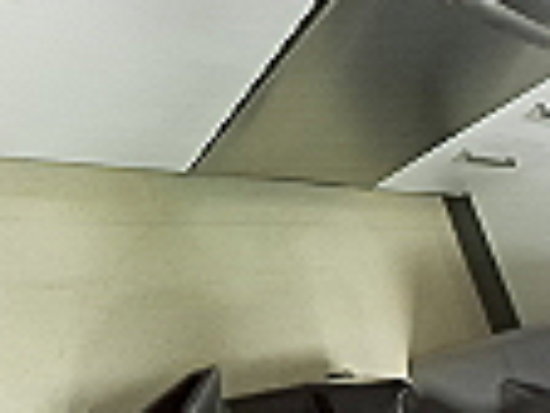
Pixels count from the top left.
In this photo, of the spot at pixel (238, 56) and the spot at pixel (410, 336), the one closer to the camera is the spot at pixel (238, 56).
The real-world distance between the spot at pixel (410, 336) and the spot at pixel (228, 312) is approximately sixty-one centimetres.
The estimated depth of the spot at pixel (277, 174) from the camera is one hundred nineteen centimetres.
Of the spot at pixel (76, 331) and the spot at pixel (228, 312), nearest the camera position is the spot at pixel (76, 331).
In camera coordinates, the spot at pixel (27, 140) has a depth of eighty-seven centimetres.
